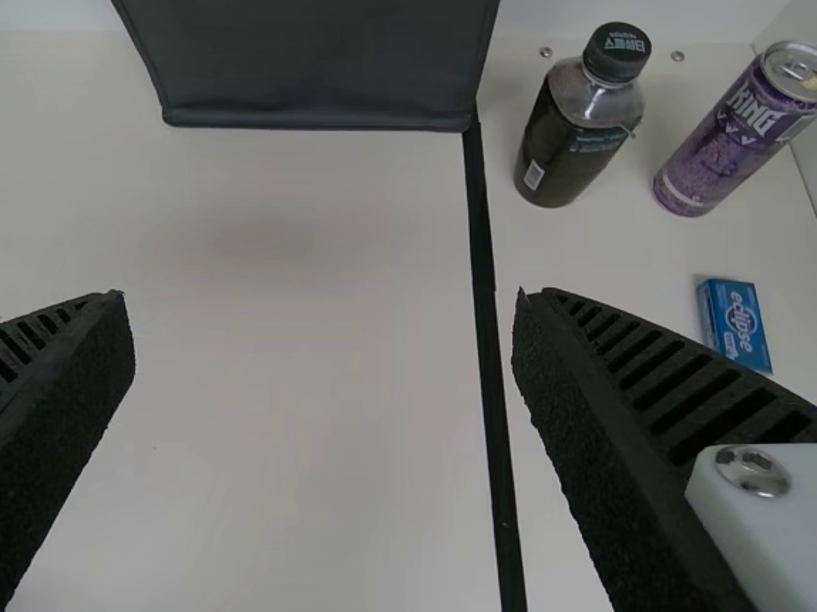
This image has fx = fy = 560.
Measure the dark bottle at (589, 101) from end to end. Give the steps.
True size ~ 16.3 cm
Edge pixels: (519, 192), (643, 34)
Size in pixels = sqrt((643 - 519)**2 + (192 - 34)**2) = 201 px
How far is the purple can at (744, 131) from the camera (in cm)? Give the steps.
True size ~ 5.5 cm
Edge pixels: (718, 105), (770, 157)
Size in pixels = sqrt((770 - 718)**2 + (157 - 105)**2) = 74 px
Depth = focal length * true size / size in pixels = 560 * 5.5 / 74 = 41.6 cm
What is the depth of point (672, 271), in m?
0.485
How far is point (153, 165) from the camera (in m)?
0.522
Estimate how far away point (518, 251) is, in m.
0.490
